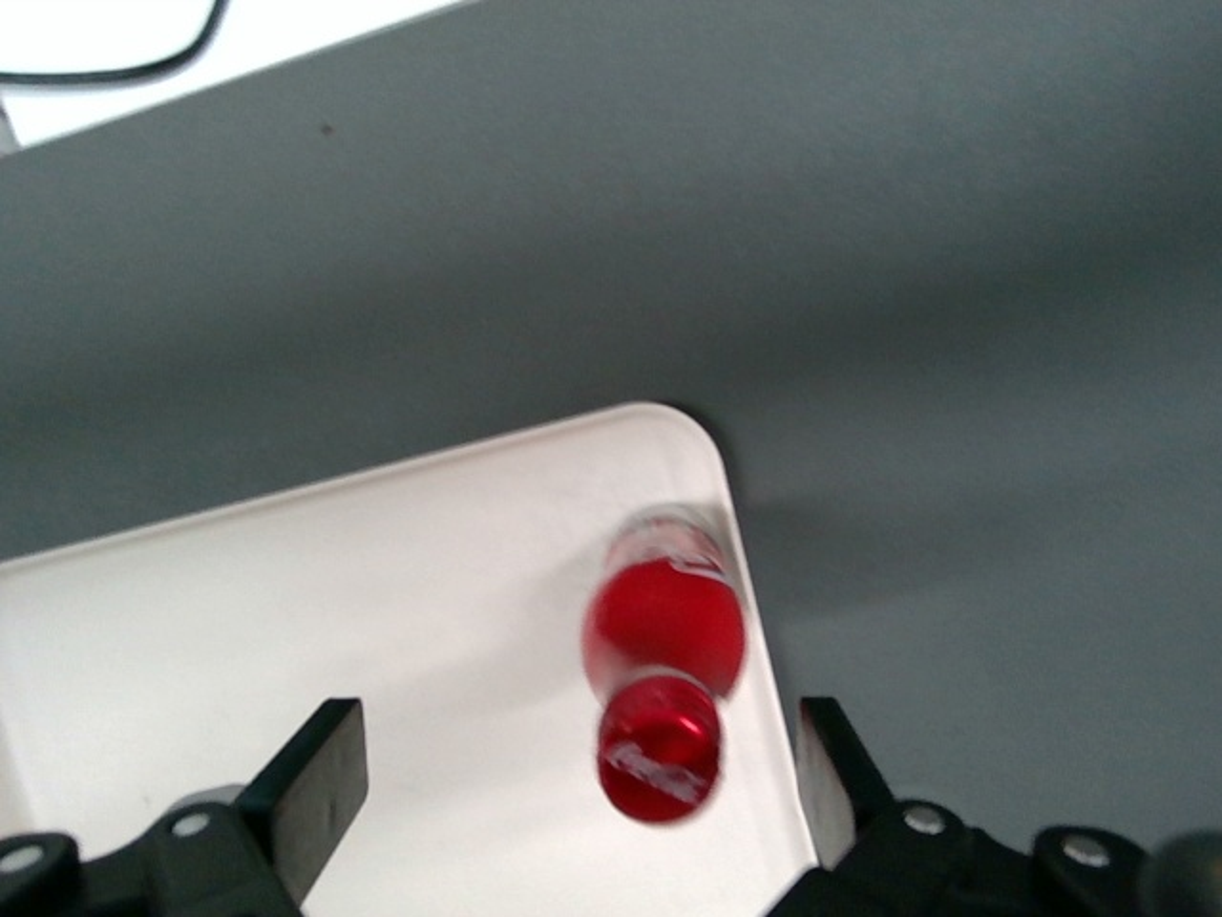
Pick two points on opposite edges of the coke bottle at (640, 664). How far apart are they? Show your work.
True size ≈ 4.8 cm
Opposite edges: (585, 664), (741, 664)
Size in pixels = 741 − 585 = 156 px
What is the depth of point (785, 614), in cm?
33.1
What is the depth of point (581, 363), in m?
0.32
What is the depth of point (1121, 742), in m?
0.33
